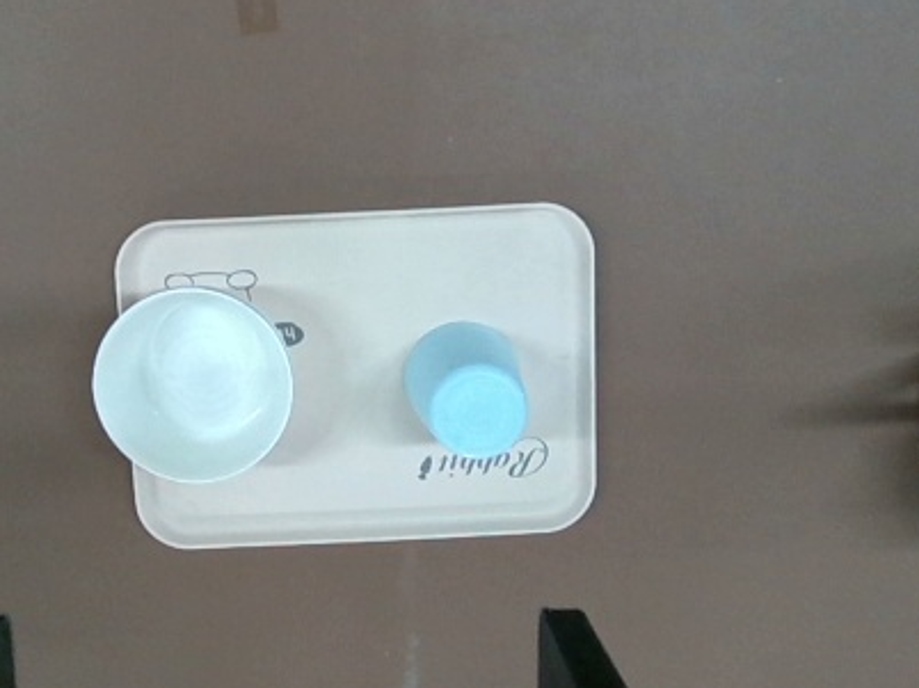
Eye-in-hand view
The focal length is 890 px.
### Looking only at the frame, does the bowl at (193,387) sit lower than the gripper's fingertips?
Nope.

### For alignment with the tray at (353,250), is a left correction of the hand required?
nope

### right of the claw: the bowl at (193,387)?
nope

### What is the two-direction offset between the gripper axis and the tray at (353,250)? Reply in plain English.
To line the gripper up with the tray at (353,250) in its own frame, it should move 2.0cm right and 5.4cm up.

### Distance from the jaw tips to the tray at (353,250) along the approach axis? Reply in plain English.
Depth-wise, along the approach, the tray at (353,250) lies in front of the fingers by 41.2cm.

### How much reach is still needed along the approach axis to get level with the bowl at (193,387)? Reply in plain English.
Looking down the gripper's axis, the fingertips are behind the bowl at (193,387) by 40.3cm.

